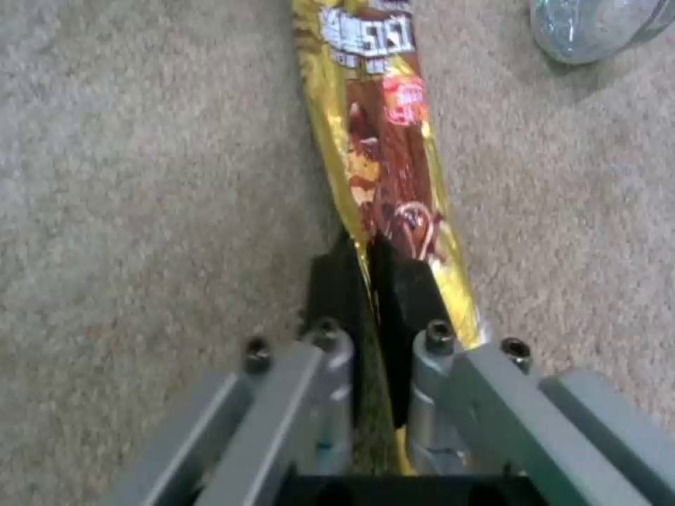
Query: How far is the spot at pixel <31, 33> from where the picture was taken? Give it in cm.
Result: 12.9
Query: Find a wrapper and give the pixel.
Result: <382, 141>
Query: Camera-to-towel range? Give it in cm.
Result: not in view
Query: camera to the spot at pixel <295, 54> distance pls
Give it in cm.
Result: 16.0
